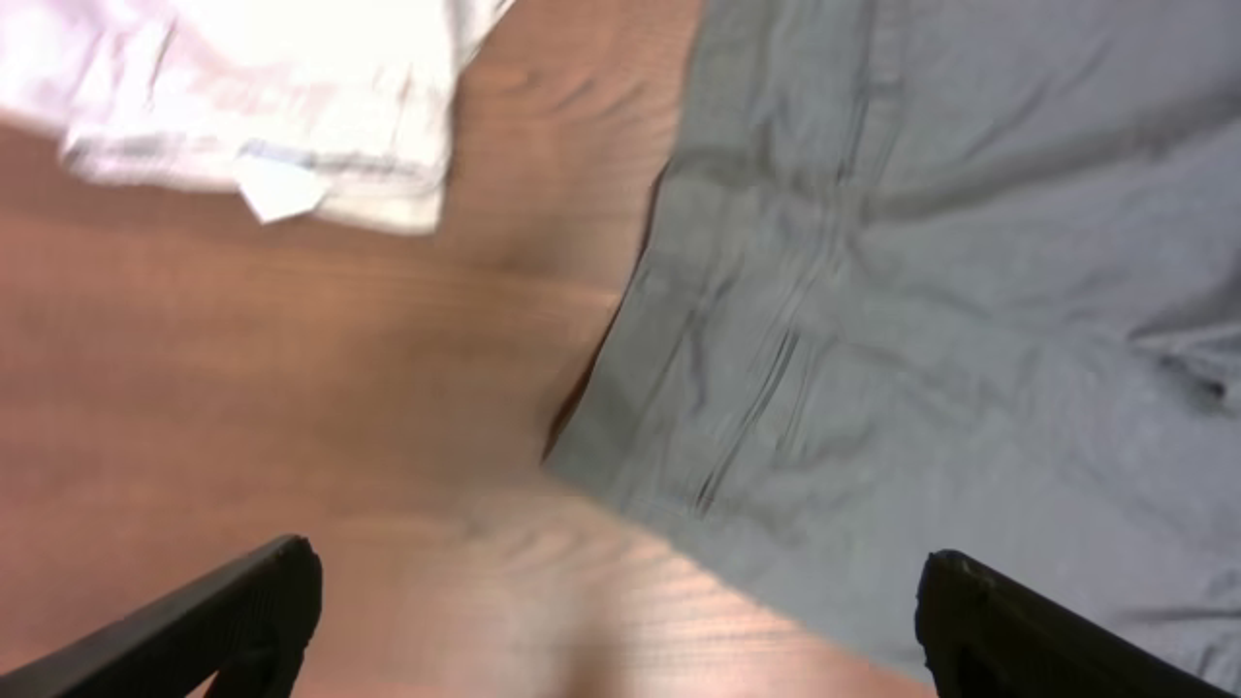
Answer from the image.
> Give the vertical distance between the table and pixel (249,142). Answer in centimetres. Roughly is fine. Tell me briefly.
Its height is 4 cm.
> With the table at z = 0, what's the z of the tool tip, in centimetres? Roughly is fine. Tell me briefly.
I'd estimate 30 cm.
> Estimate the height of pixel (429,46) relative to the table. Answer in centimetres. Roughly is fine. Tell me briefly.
It's 5 cm up.
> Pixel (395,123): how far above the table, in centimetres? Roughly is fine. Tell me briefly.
Its height is 6 cm.
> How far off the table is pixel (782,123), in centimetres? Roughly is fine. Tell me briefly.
It's 0 cm up.
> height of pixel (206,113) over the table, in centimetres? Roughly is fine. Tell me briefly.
Its height is 5 cm.
